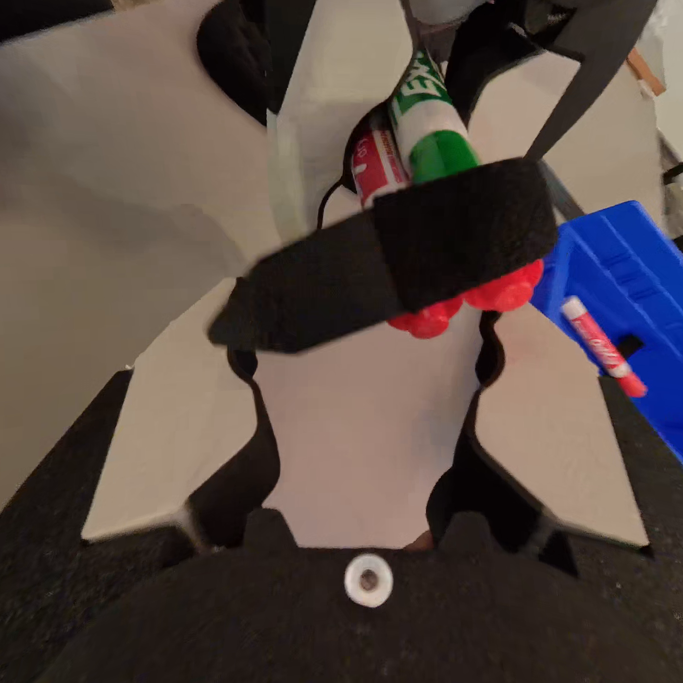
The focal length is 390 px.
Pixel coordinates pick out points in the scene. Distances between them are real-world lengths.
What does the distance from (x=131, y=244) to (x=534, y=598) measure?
0.207 metres

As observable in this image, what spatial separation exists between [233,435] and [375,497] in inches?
6.51

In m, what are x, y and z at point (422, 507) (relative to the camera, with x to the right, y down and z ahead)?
(0.049, 0.097, 0.233)

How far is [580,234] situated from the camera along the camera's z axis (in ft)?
1.088

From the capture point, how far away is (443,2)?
0.103 meters

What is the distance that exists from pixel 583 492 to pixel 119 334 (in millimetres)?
184

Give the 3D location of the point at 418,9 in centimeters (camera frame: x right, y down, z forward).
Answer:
(2.3, -10.0, 10.8)

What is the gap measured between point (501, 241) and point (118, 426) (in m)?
0.079

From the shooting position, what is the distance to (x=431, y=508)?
0.729ft

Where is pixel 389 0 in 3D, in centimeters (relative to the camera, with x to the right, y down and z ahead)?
(1.1, -7.9, 8.4)

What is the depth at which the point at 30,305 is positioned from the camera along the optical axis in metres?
0.167

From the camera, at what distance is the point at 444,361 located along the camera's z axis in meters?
0.278

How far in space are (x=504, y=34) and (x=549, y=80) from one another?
0.060 ft

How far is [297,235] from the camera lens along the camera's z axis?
13.5cm

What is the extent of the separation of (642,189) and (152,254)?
103.9 centimetres

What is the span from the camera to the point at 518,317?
0.103 m

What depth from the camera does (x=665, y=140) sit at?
3825mm

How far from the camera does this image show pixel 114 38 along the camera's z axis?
8.59 inches

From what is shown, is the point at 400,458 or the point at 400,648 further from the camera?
the point at 400,458
